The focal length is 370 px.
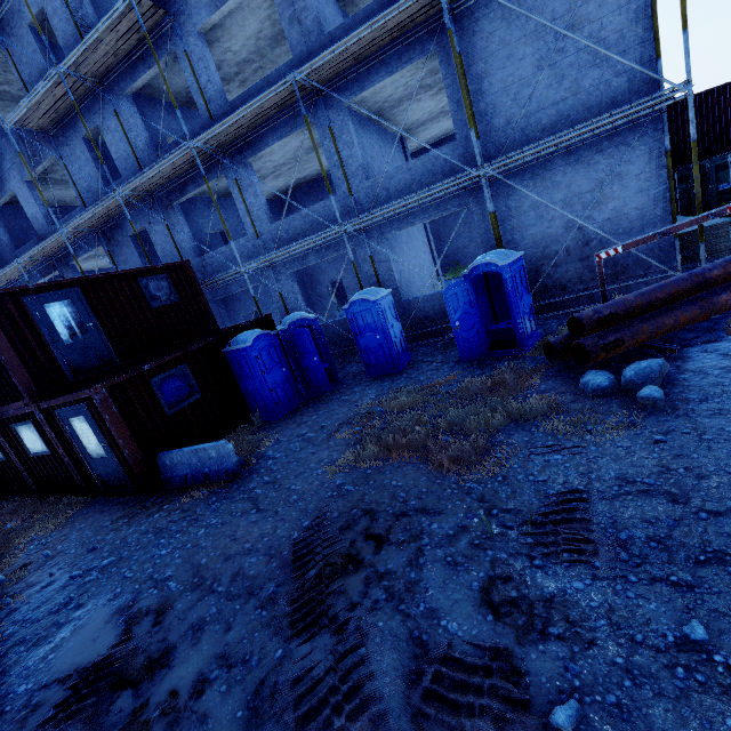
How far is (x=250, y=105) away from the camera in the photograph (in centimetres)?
1051

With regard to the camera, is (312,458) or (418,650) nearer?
(418,650)

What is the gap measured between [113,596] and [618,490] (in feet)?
22.1

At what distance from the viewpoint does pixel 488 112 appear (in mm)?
9844

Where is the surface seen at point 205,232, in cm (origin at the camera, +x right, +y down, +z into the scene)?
(-718, -595, 1634)

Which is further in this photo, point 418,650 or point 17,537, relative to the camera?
point 17,537

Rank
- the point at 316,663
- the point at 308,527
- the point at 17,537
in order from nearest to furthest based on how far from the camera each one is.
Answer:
the point at 316,663
the point at 308,527
the point at 17,537

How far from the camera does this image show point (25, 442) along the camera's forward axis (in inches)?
365

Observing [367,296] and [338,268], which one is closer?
[367,296]

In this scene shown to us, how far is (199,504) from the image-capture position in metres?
6.90

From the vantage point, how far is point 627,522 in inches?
146

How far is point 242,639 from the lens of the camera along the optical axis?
393cm

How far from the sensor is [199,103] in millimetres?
12664

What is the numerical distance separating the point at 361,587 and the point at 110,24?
55.1 ft

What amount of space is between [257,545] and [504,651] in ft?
11.4

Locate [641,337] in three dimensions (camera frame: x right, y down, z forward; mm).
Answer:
(4961, -503, 6574)

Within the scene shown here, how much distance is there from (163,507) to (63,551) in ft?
6.16

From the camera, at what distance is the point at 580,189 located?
9734 millimetres

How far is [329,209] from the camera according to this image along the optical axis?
12391mm

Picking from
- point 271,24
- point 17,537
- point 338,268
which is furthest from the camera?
point 338,268

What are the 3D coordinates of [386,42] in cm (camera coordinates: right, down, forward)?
(56, -862, 977)

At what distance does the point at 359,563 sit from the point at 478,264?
682 cm

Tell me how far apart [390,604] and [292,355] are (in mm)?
7760
